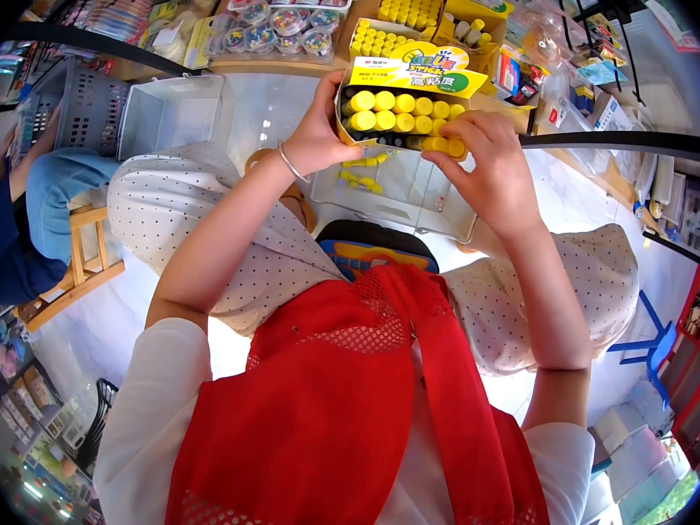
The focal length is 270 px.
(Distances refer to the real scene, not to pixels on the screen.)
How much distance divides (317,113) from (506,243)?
0.755 ft

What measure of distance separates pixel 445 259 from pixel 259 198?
492 mm

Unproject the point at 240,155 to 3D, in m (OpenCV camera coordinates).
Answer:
(-0.296, -0.288, 0.643)

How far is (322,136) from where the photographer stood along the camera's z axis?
257 millimetres

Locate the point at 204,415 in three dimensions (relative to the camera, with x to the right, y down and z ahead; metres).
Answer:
(-0.110, 0.116, 0.158)

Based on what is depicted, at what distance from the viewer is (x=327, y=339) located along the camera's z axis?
28.0 cm

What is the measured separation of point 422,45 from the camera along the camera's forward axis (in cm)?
15.0

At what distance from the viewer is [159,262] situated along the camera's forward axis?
29.9 centimetres

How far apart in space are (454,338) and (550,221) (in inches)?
28.22

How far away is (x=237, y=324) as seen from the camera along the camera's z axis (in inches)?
14.88

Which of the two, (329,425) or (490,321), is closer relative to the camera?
(329,425)

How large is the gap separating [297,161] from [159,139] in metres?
0.70

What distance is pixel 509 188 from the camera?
19.4 centimetres

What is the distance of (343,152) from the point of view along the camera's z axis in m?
0.27

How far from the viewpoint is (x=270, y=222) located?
40.9 cm

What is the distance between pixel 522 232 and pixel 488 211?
0.129 feet

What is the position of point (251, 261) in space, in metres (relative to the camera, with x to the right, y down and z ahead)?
(-0.139, -0.002, 0.364)

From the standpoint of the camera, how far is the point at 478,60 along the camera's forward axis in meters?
0.42

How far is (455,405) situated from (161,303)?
1.099 ft
